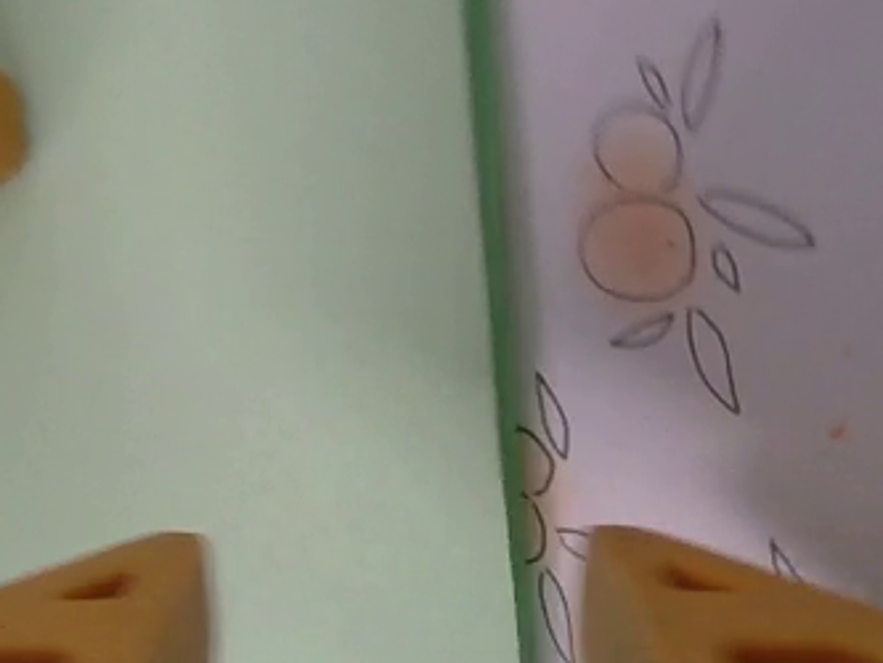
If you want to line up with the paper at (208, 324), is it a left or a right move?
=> left
